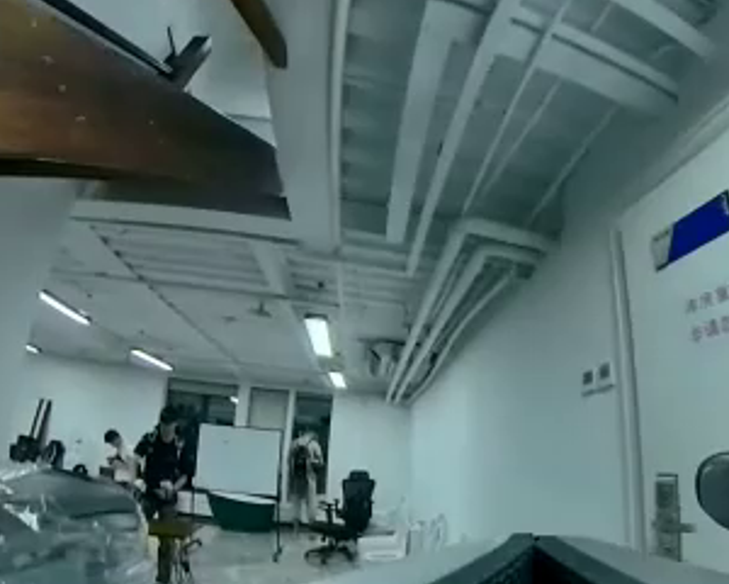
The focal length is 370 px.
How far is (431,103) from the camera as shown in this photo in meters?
1.21

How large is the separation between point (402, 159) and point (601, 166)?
81.9 centimetres

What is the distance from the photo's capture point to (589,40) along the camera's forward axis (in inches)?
32.96

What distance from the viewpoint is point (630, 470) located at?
0.77 meters

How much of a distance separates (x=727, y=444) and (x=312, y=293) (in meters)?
3.03

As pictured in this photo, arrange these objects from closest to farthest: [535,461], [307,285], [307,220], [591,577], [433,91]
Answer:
[591,577] < [433,91] < [535,461] < [307,220] < [307,285]

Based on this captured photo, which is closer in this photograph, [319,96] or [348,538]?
[319,96]

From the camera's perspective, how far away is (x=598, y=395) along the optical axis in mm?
1050

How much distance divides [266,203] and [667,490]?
2170 mm

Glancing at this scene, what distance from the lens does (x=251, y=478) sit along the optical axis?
456.2cm

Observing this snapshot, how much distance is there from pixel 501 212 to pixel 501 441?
1304 millimetres

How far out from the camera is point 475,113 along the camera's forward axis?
1.46 metres

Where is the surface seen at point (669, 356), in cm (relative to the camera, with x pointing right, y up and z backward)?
(74.9, -14.3, -69.3)

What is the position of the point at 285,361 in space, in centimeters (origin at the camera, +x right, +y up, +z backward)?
(-89.2, -74.3, -428.5)

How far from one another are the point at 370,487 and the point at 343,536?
2.310 ft

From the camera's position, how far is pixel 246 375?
4555mm

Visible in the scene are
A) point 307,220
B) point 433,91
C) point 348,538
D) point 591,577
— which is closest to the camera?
point 591,577

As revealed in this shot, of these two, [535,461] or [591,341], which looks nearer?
[591,341]

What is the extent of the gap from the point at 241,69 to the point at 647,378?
2085mm

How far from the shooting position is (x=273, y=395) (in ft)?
15.38

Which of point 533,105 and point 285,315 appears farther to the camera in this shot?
point 285,315

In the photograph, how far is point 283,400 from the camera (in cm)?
467.9

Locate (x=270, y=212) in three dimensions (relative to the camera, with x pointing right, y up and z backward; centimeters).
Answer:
(-49.9, 41.4, -209.1)
